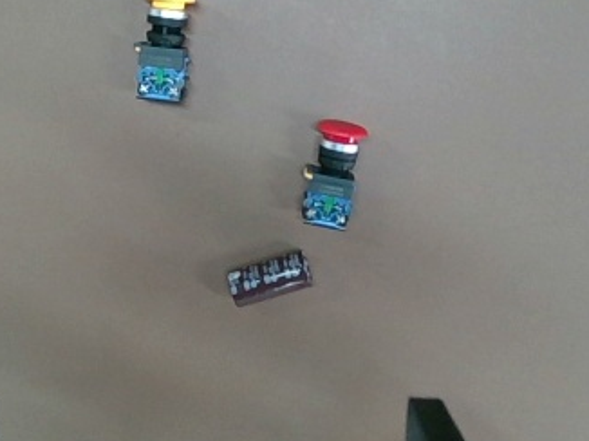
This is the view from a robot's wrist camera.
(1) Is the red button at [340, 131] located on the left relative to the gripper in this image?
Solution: No
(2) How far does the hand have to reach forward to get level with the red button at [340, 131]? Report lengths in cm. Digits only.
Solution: 35.3
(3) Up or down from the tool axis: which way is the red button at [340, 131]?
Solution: up
